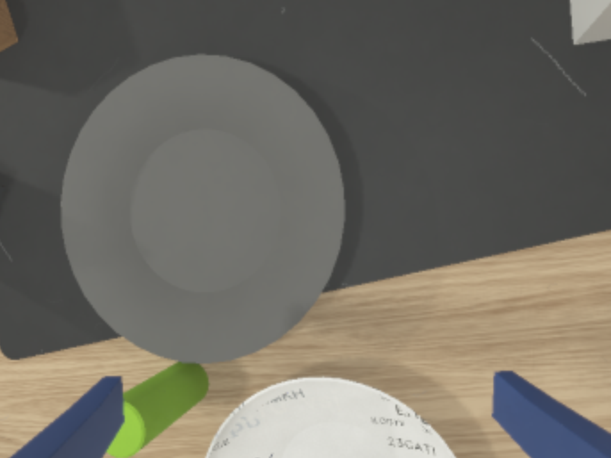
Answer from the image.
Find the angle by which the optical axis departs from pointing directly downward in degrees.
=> about 12 degrees
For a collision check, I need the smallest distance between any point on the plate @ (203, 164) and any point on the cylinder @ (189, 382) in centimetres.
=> about 0.4 cm
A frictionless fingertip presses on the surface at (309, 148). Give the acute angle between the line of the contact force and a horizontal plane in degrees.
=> about 70 degrees
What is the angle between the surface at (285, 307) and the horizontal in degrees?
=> about 19 degrees
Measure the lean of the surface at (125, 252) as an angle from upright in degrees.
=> about 61 degrees
